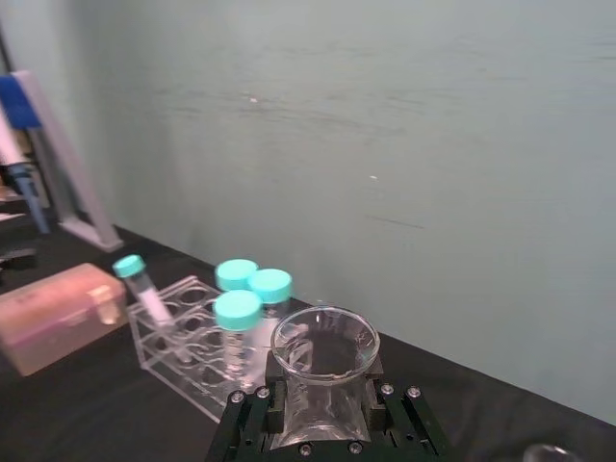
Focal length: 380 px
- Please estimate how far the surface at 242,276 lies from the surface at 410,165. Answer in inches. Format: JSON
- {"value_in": 19.8}
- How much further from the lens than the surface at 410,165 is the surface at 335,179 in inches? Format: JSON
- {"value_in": 4.4}
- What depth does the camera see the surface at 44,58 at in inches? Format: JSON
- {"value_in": 53.9}
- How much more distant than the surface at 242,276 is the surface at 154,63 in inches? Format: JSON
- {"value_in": 28.4}
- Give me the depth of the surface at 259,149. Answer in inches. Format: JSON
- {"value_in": 36.4}
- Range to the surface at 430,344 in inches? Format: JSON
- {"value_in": 33.3}
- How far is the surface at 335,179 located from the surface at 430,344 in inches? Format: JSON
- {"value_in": 16.7}
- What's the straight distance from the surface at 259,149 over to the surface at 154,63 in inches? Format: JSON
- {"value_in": 16.3}
